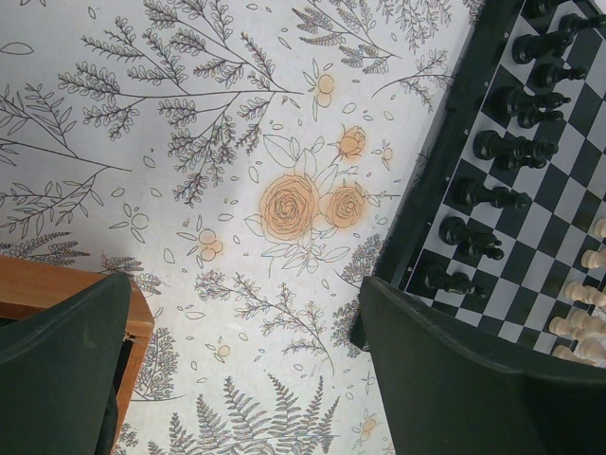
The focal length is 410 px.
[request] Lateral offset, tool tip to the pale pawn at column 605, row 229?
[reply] Maybe 0.311 meters right.
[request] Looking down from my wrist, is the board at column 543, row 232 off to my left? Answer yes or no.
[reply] No
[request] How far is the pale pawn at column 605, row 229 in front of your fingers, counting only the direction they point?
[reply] 0.147 meters along the approach axis.
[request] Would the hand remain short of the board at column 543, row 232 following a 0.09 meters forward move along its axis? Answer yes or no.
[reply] Yes
